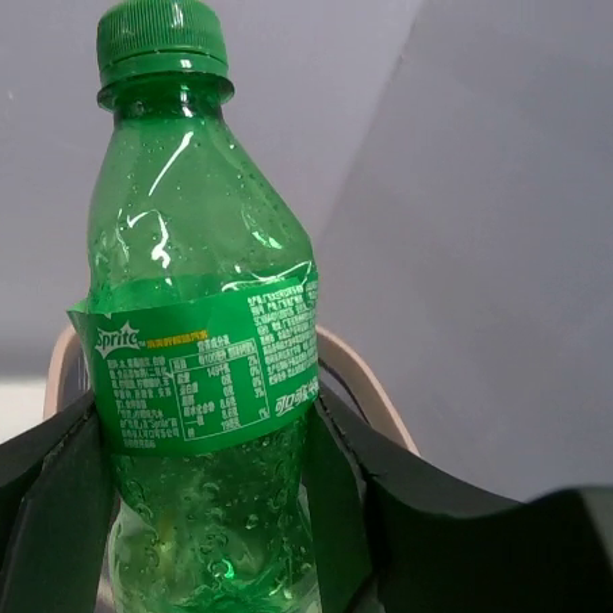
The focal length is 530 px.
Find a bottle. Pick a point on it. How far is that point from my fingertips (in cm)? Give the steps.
Where the fingertips would meet: at (214, 392), depth ≈ 14.9 cm
Bottle: at (199, 344), depth ≈ 11.2 cm
Ahead = object depth − fingertip depth = 11.2 − 14.9 = -3.7 cm
Right of the fingertips ≈ -0.2 cm
Down from the fingertips ≈ -1.4 cm
Straight-line distance = √(ahead² + right² + down²) = √((-3.7)² + (-0.2)² + (-1.4)²) = 4.0 cm
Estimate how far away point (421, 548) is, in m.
0.055
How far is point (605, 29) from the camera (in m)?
0.406
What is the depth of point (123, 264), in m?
0.118
